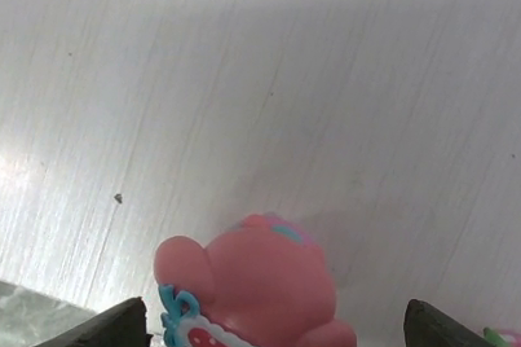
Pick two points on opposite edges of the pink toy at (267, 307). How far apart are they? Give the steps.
True span ≈ 4.4 cm
Edges: (165, 337), (334, 289)
Span in pixels = √((334 − 165)² + (337 − 289)²) = 176 px
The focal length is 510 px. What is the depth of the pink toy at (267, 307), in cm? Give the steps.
Distance from the camera = focal length × true span / span in pixels = 510 × 4.4 / 176 = 12.8 cm
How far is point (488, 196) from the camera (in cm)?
17.1
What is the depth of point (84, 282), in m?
0.17
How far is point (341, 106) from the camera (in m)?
0.16
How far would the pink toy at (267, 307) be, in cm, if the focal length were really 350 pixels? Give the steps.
Distance from the camera = focal length × true span / span in pixels = 350 × 4.4 / 176 = 8.8 cm
